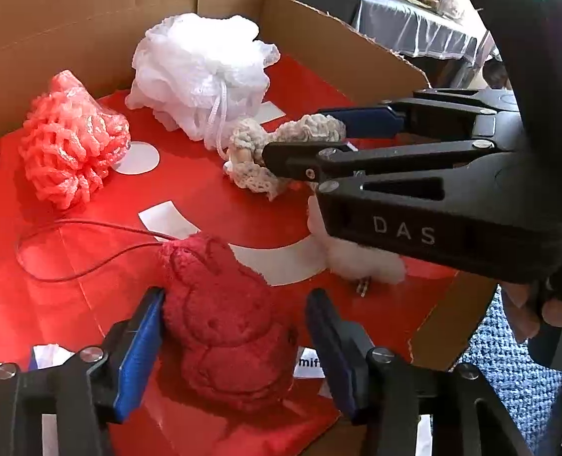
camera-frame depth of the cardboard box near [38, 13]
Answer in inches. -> 4.2 in
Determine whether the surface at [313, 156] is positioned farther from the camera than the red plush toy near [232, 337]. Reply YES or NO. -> YES
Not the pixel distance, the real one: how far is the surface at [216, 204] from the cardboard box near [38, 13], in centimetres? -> 16.8 cm
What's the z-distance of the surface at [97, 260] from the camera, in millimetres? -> 124 mm
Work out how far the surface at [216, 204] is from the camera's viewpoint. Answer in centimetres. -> 16.2 cm
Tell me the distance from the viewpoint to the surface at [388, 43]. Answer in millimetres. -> 820 mm
